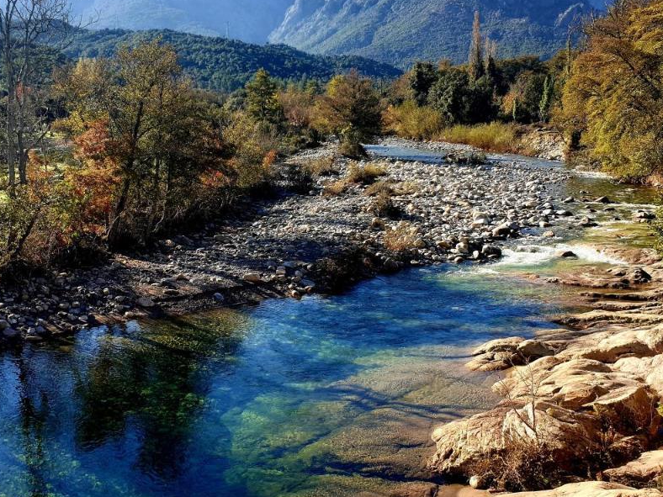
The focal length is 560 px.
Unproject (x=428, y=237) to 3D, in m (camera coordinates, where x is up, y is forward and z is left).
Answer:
(0.43, 21.87, -3.68)

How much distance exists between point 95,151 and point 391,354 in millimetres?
11851

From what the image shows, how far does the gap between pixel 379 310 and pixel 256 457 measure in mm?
7304

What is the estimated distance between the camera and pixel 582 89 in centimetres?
3966

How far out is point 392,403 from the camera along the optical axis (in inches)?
399

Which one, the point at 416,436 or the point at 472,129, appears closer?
the point at 416,436

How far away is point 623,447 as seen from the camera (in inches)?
297

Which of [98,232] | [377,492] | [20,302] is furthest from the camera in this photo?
[98,232]

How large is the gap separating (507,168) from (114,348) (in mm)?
35585

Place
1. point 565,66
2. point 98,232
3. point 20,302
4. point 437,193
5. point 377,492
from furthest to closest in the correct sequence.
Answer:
point 565,66 → point 437,193 → point 98,232 → point 20,302 → point 377,492

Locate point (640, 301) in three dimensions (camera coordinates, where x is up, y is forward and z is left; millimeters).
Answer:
(-1320, 14744, -7727)

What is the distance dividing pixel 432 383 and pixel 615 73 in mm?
29376

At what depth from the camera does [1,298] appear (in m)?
13.7

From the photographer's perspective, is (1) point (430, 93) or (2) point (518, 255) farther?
(1) point (430, 93)

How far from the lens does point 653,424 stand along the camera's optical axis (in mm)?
7927

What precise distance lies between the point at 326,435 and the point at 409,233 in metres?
13.6

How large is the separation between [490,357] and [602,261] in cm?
934

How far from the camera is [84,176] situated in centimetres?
1768

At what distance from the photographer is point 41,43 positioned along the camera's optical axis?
21.9 metres

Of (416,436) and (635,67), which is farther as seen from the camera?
(635,67)

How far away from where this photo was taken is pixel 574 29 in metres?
80.1

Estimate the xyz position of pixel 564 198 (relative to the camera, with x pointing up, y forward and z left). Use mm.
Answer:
(2645, 30054, -12041)

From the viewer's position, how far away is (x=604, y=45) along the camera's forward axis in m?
33.6
